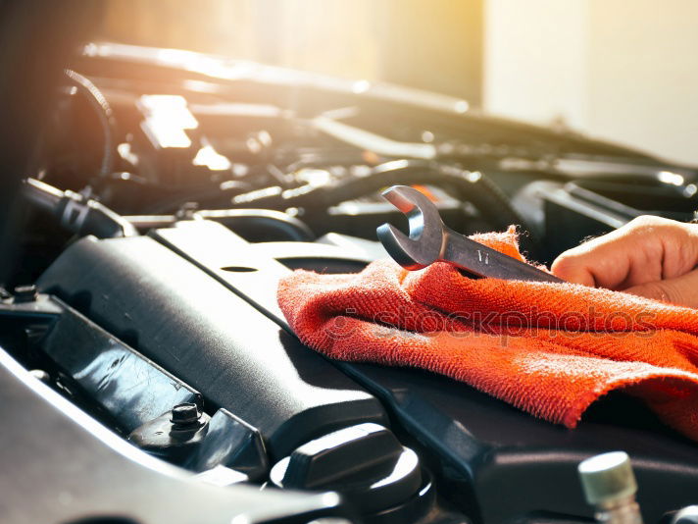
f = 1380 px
Estimate the true distance between the open-end wrench seen at (444, 241) and the orange microfiber cloth seen at (557, 349). Answer: I'd say 77mm.
Please tell me whether the spot at pixel (187, 359) or the spot at pixel (517, 519) is farther from the camera. Answer: The spot at pixel (187, 359), it's more distant.
What's the z-distance of the open-end wrench from the camera? Answer: Roughly 642mm.
Measure the straight-line distance from the spot at pixel (417, 298) to the spot at pixel (517, 519). Answer: I'd say 137mm.
